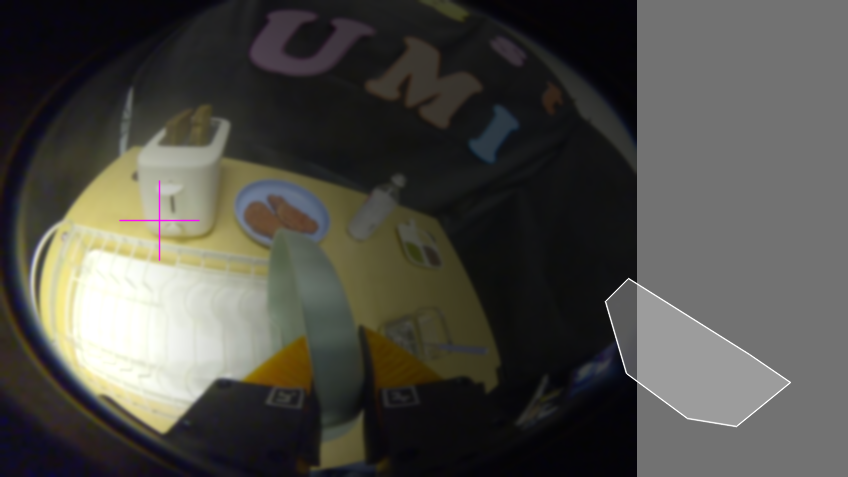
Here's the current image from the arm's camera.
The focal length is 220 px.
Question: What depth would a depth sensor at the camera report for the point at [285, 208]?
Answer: The camera is 46.3 cm from the point at [285, 208].

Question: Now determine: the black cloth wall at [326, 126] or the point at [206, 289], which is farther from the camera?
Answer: Probably the black cloth wall at [326, 126].

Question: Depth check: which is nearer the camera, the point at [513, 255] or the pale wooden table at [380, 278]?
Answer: Going with the pale wooden table at [380, 278].

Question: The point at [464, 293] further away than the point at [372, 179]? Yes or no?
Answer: no

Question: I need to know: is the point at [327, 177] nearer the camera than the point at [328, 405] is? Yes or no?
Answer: no

